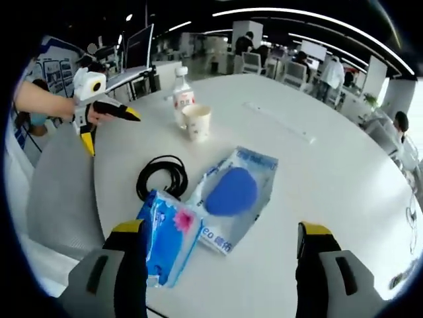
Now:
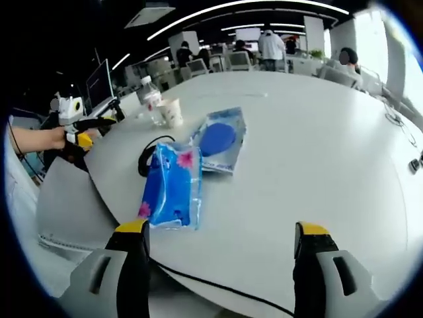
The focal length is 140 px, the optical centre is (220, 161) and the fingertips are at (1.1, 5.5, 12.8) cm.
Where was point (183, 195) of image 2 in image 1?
[169, 256]
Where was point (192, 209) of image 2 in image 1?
[173, 273]
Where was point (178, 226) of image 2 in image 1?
[154, 283]
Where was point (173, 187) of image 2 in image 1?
[161, 243]
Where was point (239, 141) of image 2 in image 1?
[254, 215]
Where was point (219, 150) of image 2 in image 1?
[229, 212]
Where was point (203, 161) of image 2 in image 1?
[203, 227]
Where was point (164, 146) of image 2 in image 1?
[163, 201]
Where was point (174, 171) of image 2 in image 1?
[167, 227]
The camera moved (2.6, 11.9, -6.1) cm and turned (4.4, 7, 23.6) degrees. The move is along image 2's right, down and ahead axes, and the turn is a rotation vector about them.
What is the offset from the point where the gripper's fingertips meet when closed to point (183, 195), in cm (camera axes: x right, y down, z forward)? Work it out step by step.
In image 1: (169, 256)
Lens distortion: too large to triangulate
Depth ≈ 20.0 cm
Right of the camera ≈ -5.5 cm
Down from the camera ≈ 5.0 cm
From the fingertips = (right, down, depth) − fingertips = (-5.5, 5.0, 20.0) − (1.1, 5.5, 12.8) = (-6.6, -0.5, 7.2) cm
Between the fingers? no
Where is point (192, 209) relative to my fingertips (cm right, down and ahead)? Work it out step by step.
In image 1: (173, 273)
Lens distortion: too large to triangulate
Depth ≈ 18.7 cm
Right of the camera ≈ -3.9 cm
Down from the camera ≈ 6.8 cm
From the fingertips = (right, down, depth) − fingertips = (-3.9, 6.8, 18.7) − (1.1, 5.5, 12.8) = (-5.0, 1.3, 5.9) cm
Between the fingers? no
